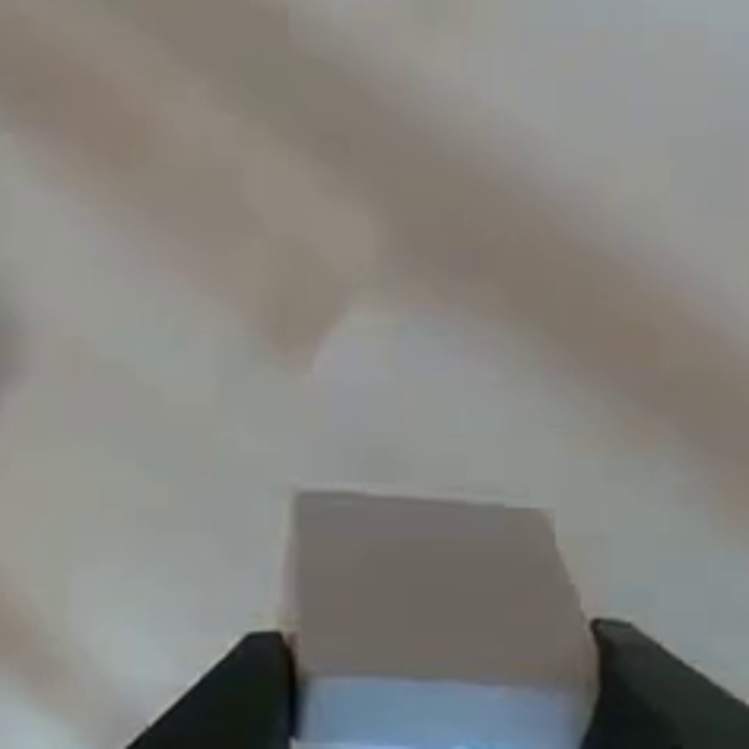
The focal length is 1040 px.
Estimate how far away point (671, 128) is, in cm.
25.3
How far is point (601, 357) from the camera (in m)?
0.277
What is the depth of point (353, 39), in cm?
27.2
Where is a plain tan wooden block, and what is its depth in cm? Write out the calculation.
Pixel: (445, 655)
Endpoints: (290, 623), (585, 623)
Span in pixels = 585 - 290 = 295 px
Physical span ≈ 3.0 cm
Depth = focal length · physical span / span in pixels = 1040 · 3.0 / 295 = 10.6 cm
